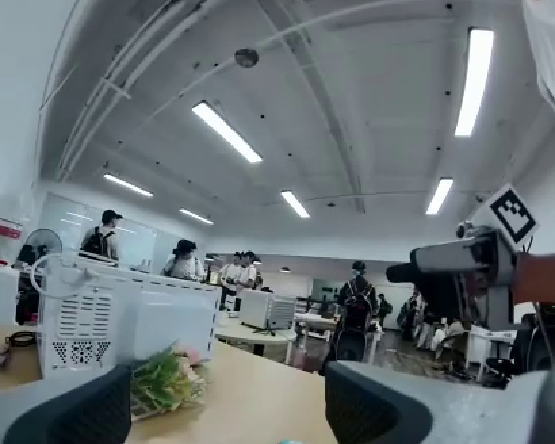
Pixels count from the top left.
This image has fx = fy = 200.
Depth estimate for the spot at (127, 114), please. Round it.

~3.0 metres

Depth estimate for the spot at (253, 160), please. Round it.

~3.0 metres

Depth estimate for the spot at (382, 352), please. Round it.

~4.0 metres

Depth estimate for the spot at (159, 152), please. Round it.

~4.2 metres

